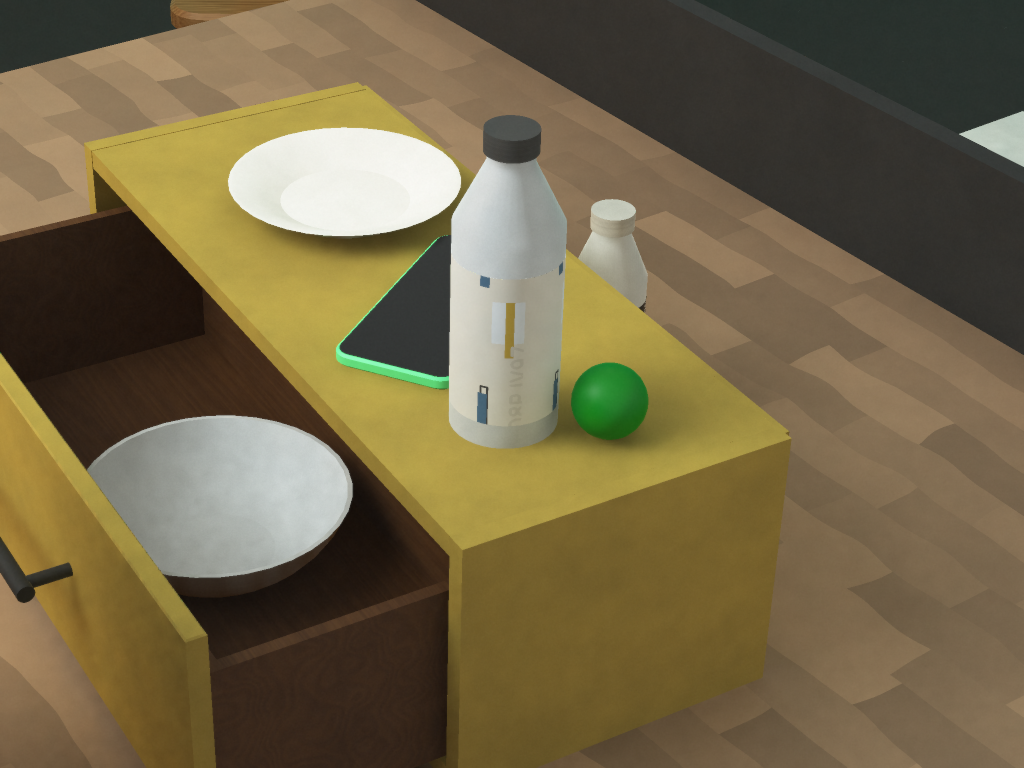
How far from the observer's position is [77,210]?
5.749 ft

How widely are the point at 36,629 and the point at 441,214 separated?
14.55 inches

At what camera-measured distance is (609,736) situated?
1.239 metres

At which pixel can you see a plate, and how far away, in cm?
(344, 182), 142.6 cm

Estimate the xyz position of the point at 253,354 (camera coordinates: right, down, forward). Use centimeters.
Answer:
(-18.0, -2.1, 149.0)

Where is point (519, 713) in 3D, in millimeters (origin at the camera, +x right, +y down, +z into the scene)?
(4, 183, 1187)

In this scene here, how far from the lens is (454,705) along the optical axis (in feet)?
3.815

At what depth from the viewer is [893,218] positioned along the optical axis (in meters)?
1.674

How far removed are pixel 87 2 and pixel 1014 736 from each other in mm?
2827

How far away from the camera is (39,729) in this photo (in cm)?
123.3

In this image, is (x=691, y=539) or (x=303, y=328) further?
(x=303, y=328)

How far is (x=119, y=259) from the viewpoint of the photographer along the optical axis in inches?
58.93

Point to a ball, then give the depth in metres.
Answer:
(609,401), 1.160 metres

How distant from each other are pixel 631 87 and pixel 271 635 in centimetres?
77.9

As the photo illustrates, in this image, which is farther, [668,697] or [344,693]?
[668,697]

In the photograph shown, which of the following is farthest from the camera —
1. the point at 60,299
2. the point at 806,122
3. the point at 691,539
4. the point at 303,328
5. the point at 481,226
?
the point at 806,122

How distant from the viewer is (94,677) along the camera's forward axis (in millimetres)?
1236

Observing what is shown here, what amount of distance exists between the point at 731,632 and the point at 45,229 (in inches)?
21.70

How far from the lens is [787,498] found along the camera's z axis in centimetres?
144.4
